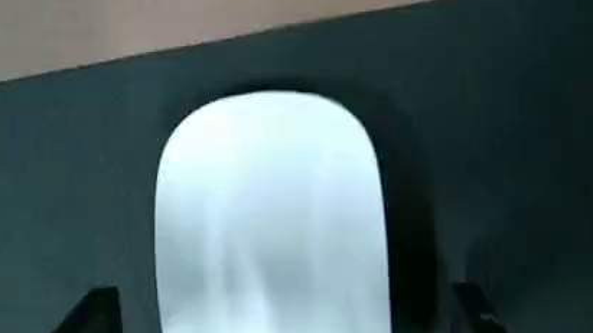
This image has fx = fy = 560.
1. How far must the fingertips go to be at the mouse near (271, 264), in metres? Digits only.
0.018
